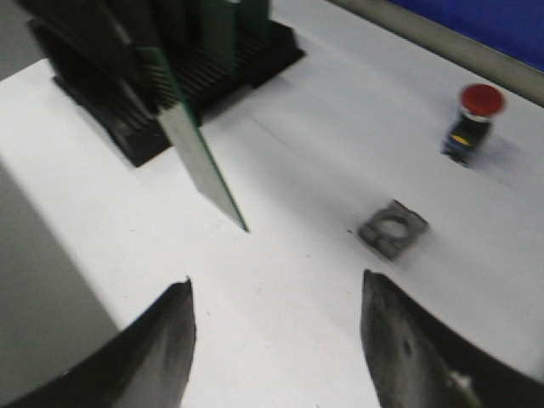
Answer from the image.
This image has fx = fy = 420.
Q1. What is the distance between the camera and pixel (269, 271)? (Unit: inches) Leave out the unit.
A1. 15.0

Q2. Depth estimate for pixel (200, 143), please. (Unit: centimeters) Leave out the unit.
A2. 17.4

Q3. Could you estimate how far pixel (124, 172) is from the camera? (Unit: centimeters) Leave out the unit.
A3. 46.1

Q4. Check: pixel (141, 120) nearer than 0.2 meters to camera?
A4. no

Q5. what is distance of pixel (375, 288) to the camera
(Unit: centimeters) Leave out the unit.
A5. 10.3

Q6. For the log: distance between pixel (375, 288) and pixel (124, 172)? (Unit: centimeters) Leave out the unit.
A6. 40.6

